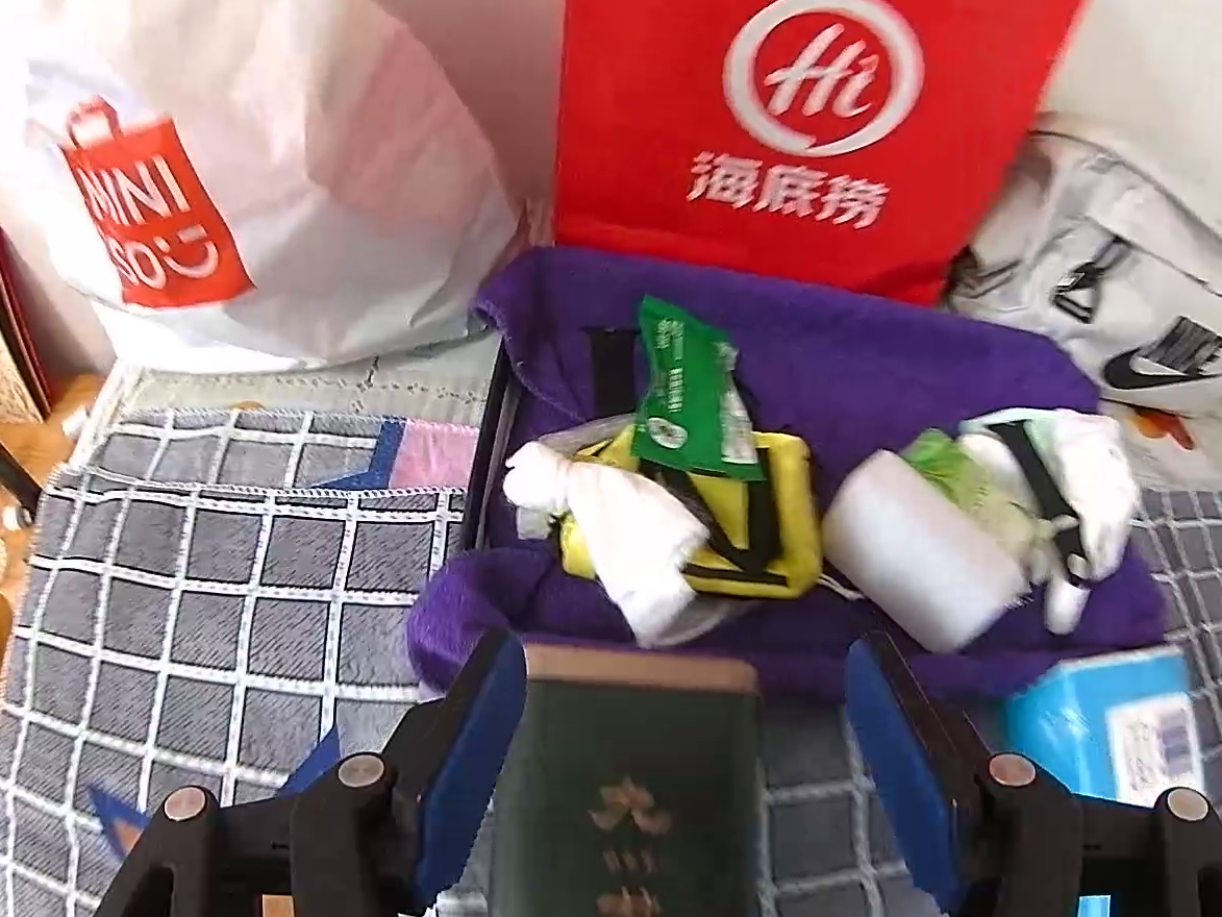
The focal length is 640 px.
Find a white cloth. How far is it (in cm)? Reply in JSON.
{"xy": [634, 526], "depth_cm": 22.1}
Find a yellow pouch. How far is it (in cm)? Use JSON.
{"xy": [762, 549], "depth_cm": 25.8}
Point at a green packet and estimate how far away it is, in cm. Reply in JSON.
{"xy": [693, 418], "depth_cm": 27.0}
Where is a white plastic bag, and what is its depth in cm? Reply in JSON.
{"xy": [270, 182], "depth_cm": 16.7}
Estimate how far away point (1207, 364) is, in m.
0.357
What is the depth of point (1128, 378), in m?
0.370
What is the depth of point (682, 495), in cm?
26.3
